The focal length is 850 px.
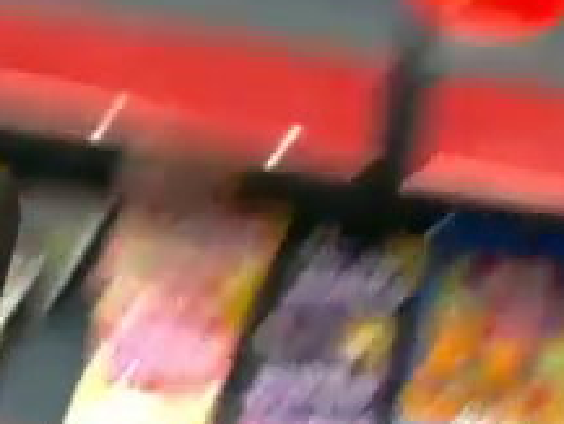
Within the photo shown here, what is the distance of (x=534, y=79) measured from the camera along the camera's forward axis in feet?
0.983

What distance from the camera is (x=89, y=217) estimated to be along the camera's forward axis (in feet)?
2.430

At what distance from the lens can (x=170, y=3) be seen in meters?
0.322

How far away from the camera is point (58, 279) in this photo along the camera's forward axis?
69.7 centimetres

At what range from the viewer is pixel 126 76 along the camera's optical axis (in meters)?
0.323

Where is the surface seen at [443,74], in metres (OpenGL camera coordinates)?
(0.057, 0.048, -0.302)

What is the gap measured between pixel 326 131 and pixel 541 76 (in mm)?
78

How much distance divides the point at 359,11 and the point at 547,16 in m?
0.069

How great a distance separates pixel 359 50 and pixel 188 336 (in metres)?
0.382

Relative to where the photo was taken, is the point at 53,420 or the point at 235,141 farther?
the point at 53,420

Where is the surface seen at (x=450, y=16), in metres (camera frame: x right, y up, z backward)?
(0.063, 0.072, -0.321)

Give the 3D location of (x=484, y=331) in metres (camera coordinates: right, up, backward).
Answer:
(0.159, -0.095, -0.666)

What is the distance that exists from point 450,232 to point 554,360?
135 millimetres

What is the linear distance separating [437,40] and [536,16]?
37 mm

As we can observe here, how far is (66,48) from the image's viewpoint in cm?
32.3

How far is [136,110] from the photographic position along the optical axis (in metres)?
0.327

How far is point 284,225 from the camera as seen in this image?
0.744 metres

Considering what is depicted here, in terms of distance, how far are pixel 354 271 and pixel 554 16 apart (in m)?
0.416

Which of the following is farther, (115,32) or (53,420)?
(53,420)

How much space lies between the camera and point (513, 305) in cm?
68.1
